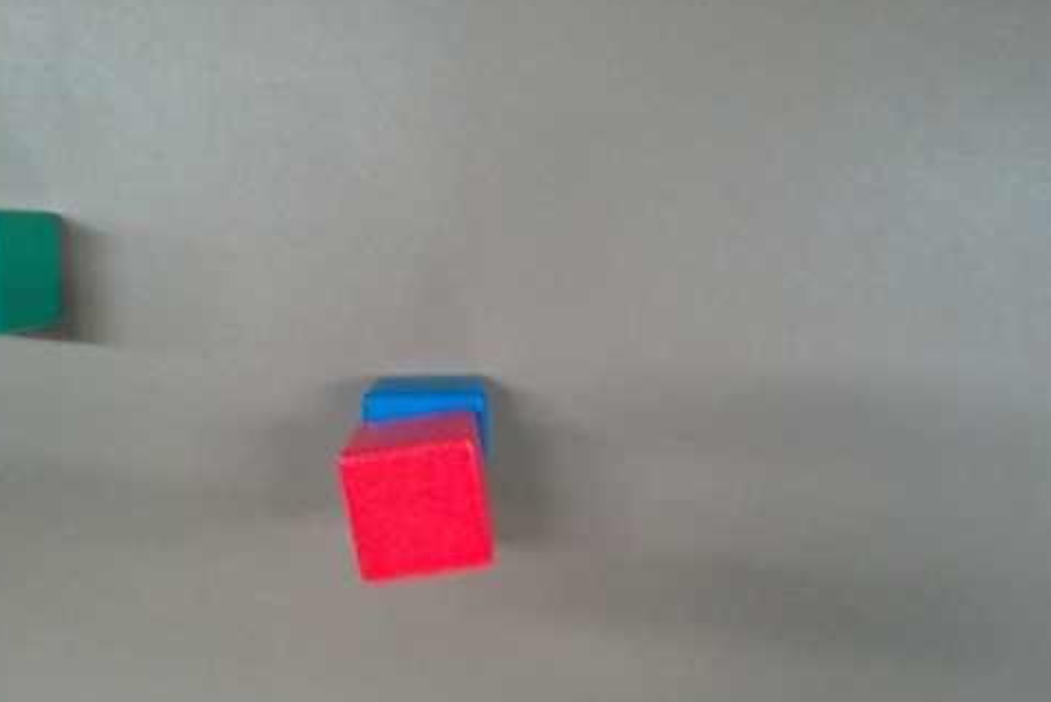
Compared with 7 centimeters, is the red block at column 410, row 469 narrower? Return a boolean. True
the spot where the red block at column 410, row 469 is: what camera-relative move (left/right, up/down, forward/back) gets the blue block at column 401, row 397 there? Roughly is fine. Right: 1 centimeter, then down: 3 centimeters, then back: 4 centimeters
